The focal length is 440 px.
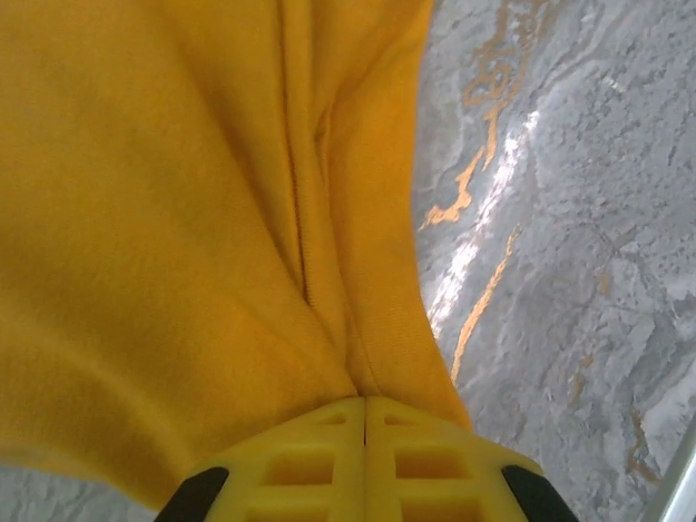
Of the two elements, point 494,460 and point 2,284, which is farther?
point 2,284

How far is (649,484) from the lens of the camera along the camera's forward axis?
108 millimetres

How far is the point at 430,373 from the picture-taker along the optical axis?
9.5 cm

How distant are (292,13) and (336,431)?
0.079m

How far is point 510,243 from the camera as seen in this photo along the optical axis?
9.7 centimetres

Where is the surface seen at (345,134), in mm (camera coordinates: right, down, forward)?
(0, -26, 89)

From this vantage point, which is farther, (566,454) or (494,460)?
(566,454)

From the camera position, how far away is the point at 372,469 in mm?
63

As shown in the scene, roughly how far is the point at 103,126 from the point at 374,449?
77mm

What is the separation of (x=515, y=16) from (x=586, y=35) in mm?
17

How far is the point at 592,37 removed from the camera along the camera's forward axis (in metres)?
0.095

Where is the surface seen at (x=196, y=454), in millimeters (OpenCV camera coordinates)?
(-31, 40, 90)

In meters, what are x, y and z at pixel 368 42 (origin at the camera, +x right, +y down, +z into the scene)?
(0.004, -0.044, 0.088)

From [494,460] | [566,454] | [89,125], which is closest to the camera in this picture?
[494,460]

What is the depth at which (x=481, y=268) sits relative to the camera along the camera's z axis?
9.7 centimetres

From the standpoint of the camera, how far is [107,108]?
84mm

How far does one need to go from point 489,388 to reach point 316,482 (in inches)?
1.90

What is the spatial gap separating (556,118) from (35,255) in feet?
0.367

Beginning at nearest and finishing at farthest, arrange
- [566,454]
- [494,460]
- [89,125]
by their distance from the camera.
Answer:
[494,460] → [89,125] → [566,454]

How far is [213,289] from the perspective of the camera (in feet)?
0.293

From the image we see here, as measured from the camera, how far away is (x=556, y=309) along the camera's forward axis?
3.95 inches

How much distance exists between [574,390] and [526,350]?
0.017 metres
